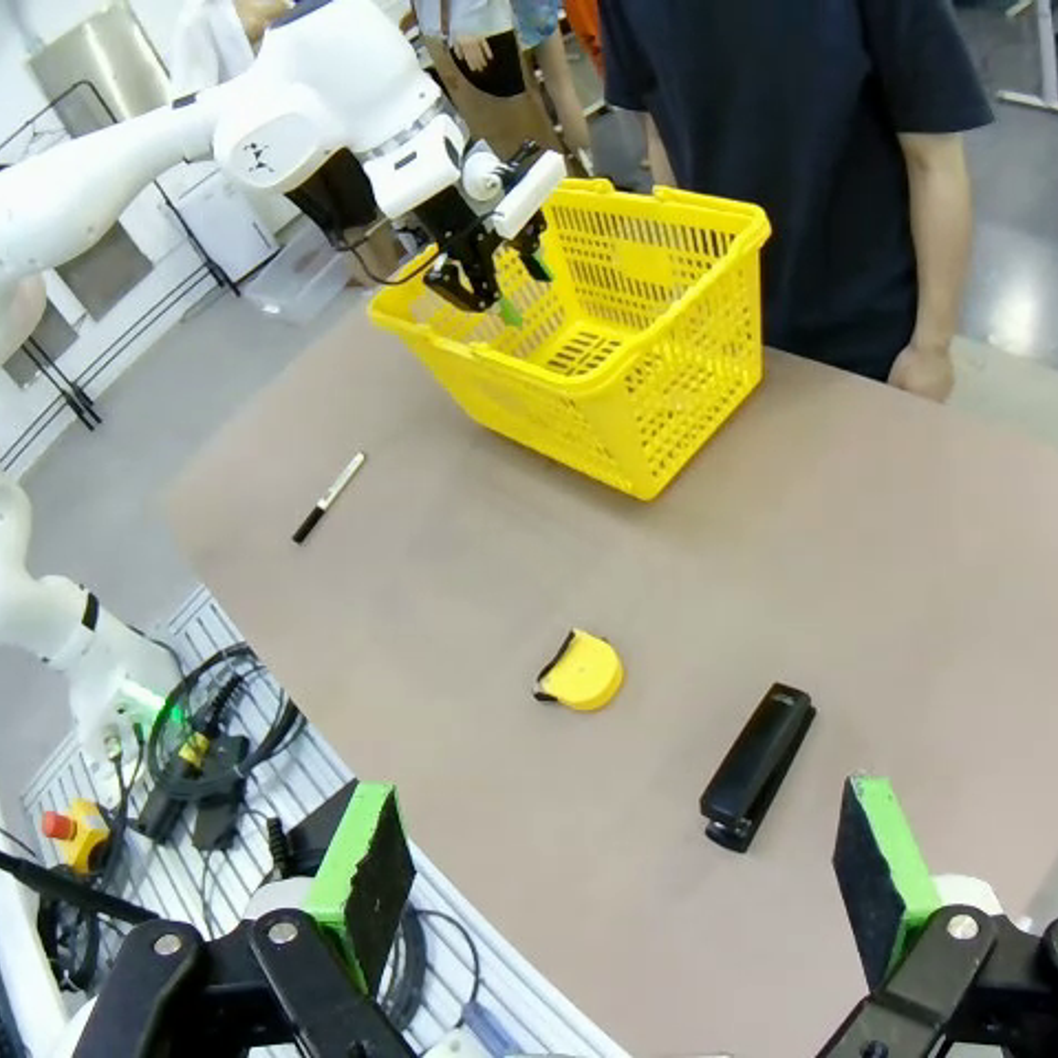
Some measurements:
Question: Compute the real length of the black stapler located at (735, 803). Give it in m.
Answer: around 0.120 meters

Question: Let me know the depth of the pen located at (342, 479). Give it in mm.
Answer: around 918 millimeters

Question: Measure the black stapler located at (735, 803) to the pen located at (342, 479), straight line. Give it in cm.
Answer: around 63.1 centimeters

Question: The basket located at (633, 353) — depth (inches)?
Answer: around 23.0 inches

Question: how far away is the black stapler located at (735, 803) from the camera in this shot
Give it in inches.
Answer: around 19.7 inches

